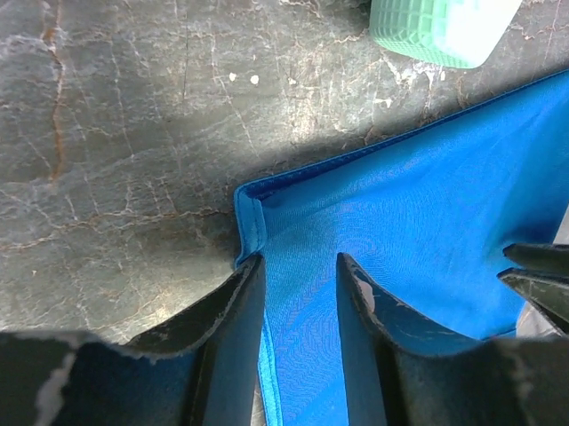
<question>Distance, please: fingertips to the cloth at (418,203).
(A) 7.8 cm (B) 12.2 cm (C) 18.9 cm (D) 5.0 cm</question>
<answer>(A) 7.8 cm</answer>
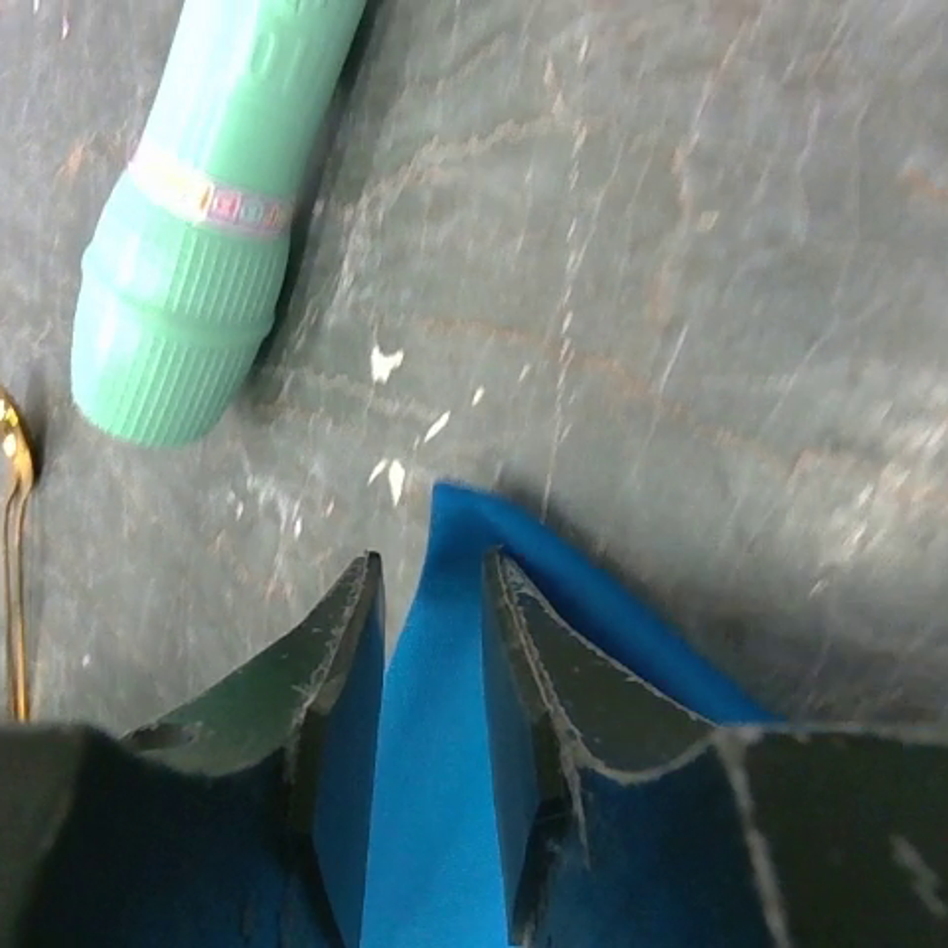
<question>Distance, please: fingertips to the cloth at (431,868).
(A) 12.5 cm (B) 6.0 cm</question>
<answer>(B) 6.0 cm</answer>
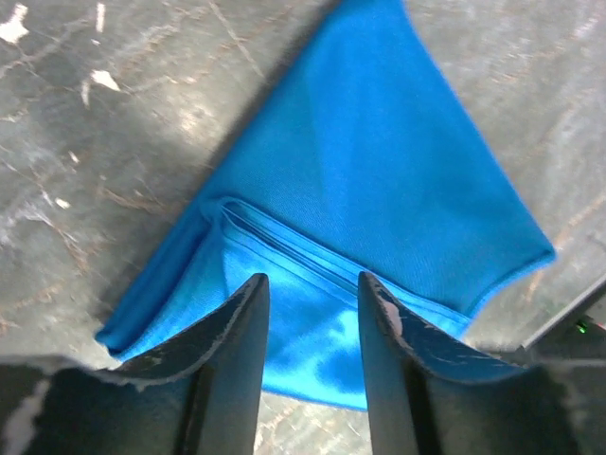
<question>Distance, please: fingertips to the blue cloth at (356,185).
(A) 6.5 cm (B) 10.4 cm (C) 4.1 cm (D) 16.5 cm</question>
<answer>(A) 6.5 cm</answer>
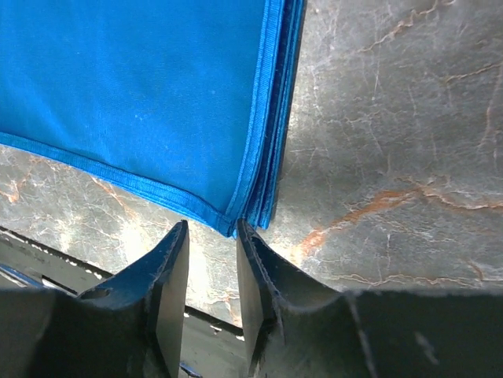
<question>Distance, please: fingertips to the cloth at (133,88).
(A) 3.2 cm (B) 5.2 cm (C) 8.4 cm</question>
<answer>(C) 8.4 cm</answer>
